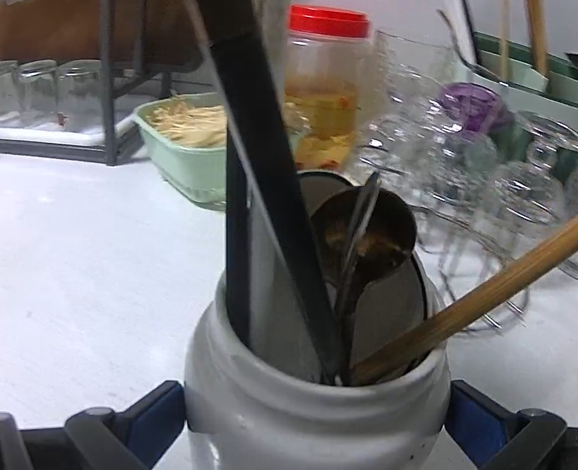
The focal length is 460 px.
3D dist the spot at (414,147) to the white jar at (315,429): 273 mm
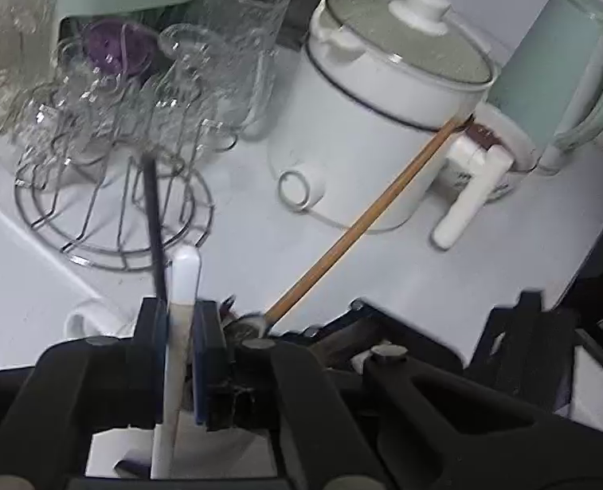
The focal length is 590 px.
3D dist the spot at (335,73) to the spot at (125,374): 411 mm
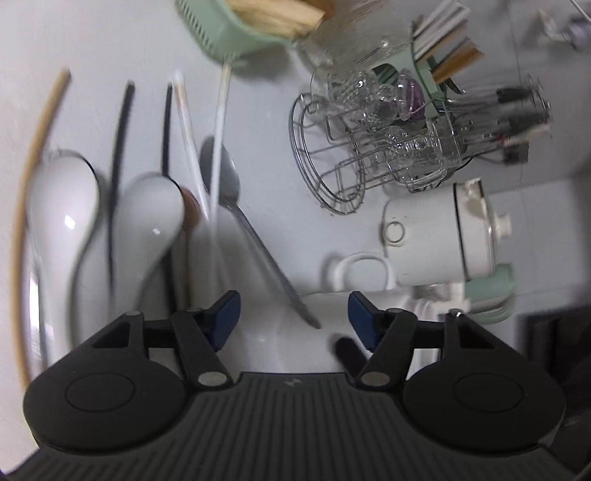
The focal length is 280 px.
3D dist the spot at (388,123) to the metal spoon at (236,207): 214 mm
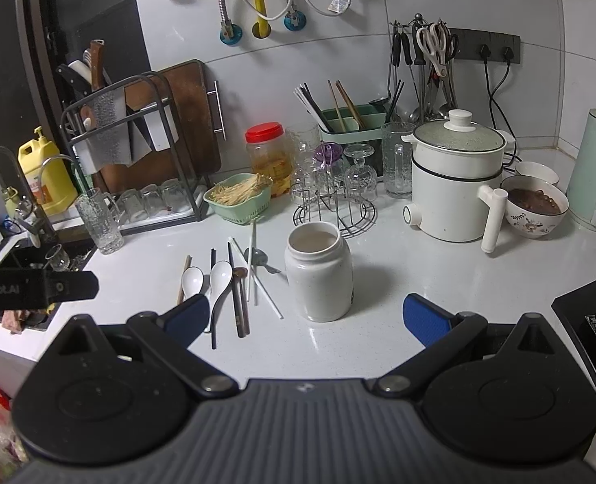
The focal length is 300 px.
3D dist the green utensil caddy at (353,121) to the spot at (359,110): 68 mm
